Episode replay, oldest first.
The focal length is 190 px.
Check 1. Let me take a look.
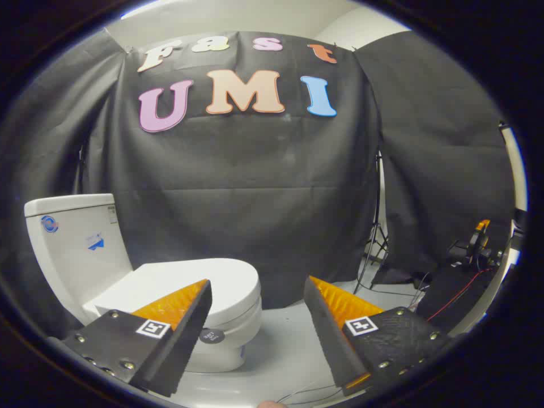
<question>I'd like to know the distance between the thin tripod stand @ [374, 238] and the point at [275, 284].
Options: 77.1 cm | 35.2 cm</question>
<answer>77.1 cm</answer>
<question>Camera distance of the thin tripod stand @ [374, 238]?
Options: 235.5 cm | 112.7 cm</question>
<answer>112.7 cm</answer>
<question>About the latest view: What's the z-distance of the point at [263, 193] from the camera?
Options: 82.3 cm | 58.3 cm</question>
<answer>82.3 cm</answer>
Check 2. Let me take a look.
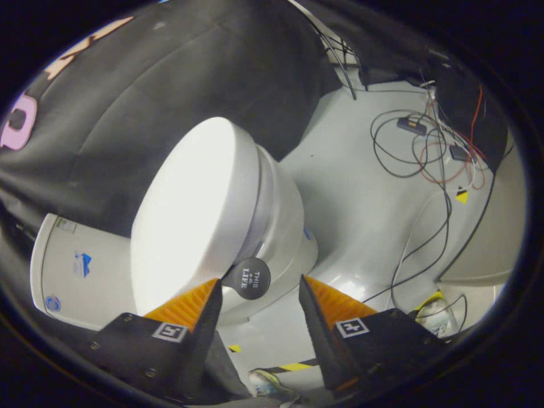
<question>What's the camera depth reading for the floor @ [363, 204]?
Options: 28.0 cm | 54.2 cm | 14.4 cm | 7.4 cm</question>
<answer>54.2 cm</answer>
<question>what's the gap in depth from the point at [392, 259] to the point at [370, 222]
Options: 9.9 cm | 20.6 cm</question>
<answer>9.9 cm</answer>
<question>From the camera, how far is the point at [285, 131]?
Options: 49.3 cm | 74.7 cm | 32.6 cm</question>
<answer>74.7 cm</answer>
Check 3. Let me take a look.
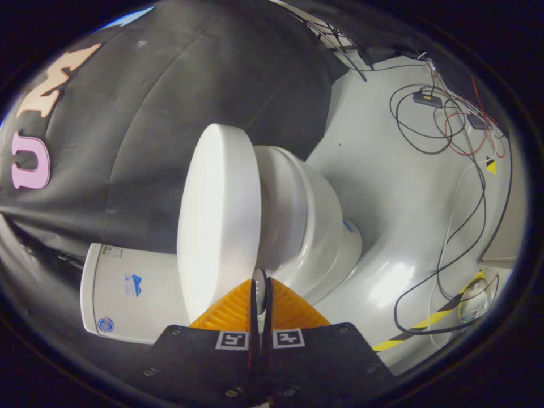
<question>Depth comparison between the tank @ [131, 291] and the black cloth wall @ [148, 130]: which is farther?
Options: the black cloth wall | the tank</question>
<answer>the black cloth wall</answer>
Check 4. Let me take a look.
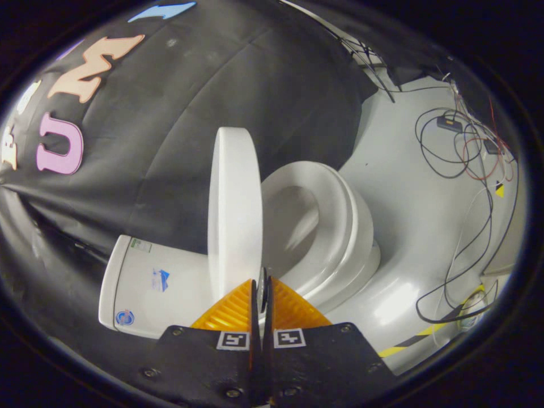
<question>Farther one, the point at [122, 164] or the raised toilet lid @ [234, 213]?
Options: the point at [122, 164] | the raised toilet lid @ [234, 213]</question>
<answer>the point at [122, 164]</answer>
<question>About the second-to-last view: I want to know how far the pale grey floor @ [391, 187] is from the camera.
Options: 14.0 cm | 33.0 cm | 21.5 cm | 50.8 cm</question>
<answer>50.8 cm</answer>
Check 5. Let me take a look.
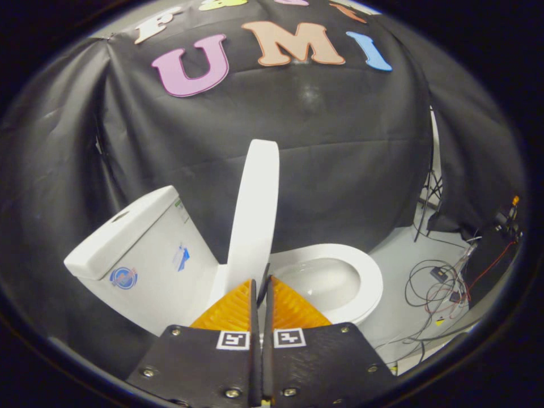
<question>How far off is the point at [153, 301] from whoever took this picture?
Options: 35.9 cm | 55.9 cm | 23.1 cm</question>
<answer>23.1 cm</answer>
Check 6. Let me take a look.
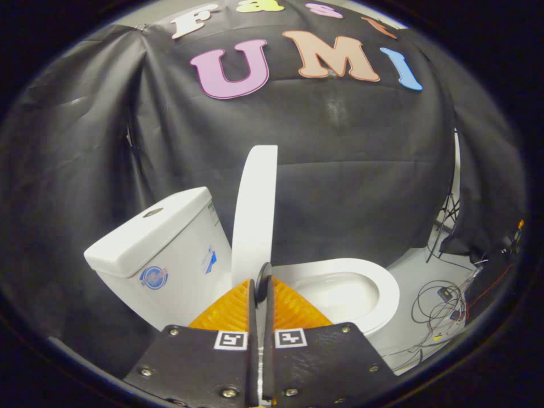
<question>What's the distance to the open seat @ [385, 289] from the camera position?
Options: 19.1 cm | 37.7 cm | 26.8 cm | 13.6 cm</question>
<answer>37.7 cm</answer>
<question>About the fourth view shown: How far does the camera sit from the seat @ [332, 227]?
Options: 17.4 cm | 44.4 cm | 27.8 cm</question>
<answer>27.8 cm</answer>
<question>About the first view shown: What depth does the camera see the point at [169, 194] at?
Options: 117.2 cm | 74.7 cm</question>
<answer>74.7 cm</answer>
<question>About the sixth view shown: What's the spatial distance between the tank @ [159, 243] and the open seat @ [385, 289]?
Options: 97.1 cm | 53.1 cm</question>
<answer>53.1 cm</answer>
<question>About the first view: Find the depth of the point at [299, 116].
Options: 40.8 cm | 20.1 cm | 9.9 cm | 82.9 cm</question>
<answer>82.9 cm</answer>
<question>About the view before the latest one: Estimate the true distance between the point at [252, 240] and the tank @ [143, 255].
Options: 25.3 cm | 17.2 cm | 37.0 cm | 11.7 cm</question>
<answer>25.3 cm</answer>
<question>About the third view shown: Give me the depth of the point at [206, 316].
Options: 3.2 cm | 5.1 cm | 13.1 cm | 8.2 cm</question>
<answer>8.2 cm</answer>
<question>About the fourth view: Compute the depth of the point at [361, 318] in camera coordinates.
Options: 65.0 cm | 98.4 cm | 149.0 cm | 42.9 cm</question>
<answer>42.9 cm</answer>
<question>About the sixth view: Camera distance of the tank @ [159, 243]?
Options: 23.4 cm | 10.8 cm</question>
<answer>23.4 cm</answer>
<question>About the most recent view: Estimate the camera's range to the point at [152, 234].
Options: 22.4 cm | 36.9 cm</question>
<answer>22.4 cm</answer>
